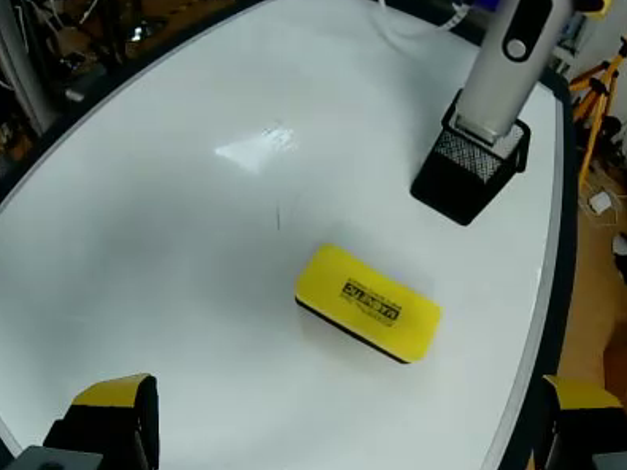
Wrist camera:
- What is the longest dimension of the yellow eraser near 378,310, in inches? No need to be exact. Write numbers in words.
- four inches
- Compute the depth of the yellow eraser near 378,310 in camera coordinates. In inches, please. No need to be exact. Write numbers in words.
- ten inches
